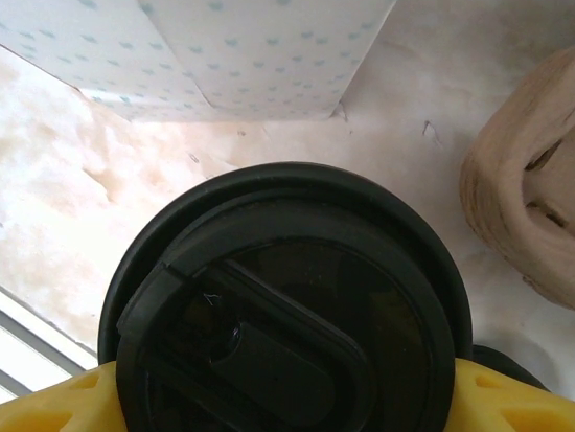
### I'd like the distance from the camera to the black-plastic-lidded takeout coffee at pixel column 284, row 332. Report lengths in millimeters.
85 mm

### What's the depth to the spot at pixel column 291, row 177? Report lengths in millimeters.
93 mm

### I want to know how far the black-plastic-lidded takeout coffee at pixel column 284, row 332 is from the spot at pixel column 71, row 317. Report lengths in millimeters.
196 mm

